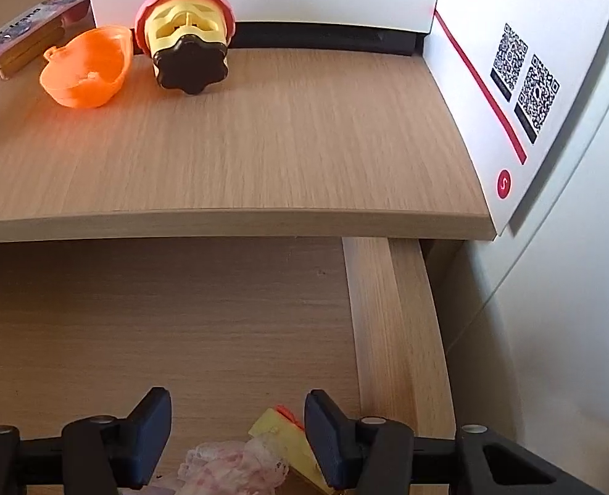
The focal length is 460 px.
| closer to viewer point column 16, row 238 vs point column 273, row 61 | Point column 16, row 238 |
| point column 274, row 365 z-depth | 11.2 inches |
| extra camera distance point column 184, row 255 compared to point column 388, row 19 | 2.1 inches |
